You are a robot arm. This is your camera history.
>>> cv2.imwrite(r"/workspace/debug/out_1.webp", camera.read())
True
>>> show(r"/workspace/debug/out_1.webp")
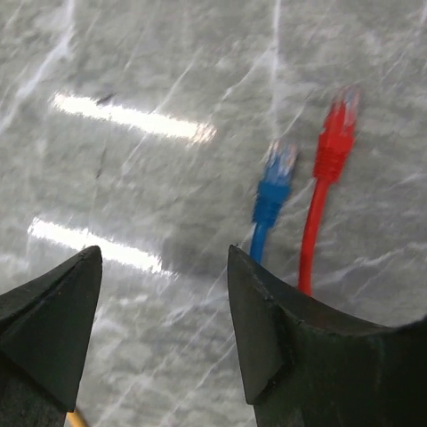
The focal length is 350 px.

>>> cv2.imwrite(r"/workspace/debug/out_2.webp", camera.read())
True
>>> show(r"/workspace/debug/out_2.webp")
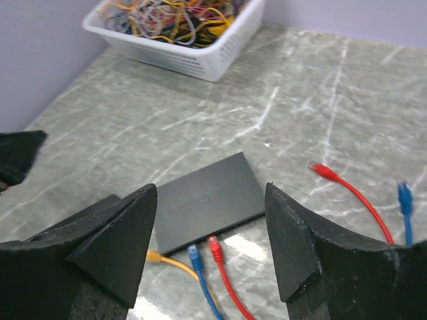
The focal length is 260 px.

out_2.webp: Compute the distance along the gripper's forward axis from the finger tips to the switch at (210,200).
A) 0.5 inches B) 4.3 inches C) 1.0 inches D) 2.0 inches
B
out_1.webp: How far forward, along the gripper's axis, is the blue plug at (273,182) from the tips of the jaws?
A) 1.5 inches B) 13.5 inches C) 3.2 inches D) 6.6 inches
A
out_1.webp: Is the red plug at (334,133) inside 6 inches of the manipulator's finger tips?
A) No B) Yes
B
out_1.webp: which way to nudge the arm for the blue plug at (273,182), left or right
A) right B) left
A
